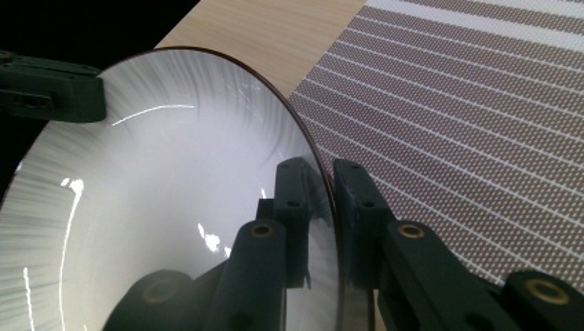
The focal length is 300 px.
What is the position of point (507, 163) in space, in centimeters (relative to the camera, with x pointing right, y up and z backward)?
(10.4, 0.1, -14.3)

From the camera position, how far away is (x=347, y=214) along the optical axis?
0.081 meters

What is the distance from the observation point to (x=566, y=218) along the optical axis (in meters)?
0.126

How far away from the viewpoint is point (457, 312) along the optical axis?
4.7cm

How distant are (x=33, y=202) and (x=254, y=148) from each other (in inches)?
5.07

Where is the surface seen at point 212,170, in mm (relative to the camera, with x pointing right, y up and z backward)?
(-41, -3, -156)

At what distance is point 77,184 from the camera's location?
169 millimetres

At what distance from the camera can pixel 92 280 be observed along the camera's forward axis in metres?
0.164

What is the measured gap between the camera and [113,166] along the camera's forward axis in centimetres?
16.9

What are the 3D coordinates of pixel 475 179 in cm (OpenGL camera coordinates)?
(9.0, -0.7, -14.4)

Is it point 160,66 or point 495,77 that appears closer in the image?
point 160,66

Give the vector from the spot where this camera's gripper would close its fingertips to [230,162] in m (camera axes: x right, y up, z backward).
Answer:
(-0.039, 0.010, -0.037)

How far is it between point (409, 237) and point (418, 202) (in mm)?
91

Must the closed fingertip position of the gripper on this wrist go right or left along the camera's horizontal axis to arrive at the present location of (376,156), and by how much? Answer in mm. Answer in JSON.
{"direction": "right", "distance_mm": 39}

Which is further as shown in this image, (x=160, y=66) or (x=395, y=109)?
(x=395, y=109)

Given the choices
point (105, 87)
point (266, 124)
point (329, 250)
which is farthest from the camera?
point (105, 87)

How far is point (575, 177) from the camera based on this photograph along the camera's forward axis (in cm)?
13.1

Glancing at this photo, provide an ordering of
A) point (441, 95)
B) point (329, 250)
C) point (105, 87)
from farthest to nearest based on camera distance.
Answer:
point (441, 95), point (105, 87), point (329, 250)

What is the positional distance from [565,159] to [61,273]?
10.33 inches

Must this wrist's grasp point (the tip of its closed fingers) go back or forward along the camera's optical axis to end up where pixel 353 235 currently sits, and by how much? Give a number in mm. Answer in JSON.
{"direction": "back", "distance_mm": 35}

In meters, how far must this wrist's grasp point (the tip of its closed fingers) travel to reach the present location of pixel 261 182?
0.034

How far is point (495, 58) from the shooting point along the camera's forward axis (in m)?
0.169

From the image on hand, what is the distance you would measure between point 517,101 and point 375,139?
0.074 meters

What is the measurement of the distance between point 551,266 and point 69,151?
23.8cm

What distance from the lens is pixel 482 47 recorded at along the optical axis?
175 mm

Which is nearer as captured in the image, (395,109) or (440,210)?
(440,210)

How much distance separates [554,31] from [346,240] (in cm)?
18.1
